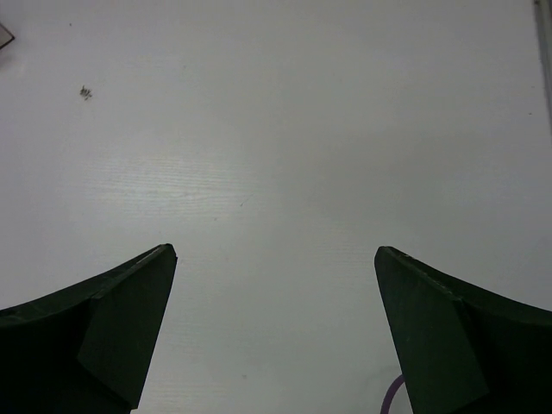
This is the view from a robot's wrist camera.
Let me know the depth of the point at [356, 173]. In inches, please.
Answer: Roughly 16.5 inches.
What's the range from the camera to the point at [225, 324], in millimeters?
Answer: Its depth is about 386 millimeters.
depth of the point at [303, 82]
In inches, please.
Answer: Roughly 17.7 inches from the viewpoint.
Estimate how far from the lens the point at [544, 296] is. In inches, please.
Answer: I'd say 14.9 inches.
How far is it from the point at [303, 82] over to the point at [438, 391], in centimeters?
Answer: Approximately 41.6 centimeters.
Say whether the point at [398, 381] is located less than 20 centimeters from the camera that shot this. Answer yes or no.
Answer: no
